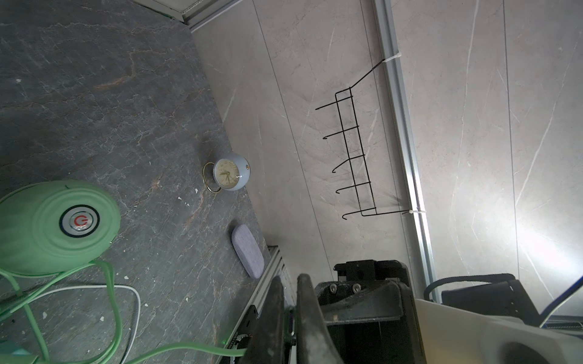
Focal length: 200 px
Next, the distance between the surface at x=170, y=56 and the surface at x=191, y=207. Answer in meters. Around 0.329 m
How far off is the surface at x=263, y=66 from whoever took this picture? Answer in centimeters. Around 58.5 cm
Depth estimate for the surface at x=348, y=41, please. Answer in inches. Around 19.7 in
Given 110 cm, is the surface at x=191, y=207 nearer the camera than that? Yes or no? Yes
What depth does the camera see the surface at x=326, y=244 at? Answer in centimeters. Around 69.6 cm
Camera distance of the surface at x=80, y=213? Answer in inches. Around 7.7 in
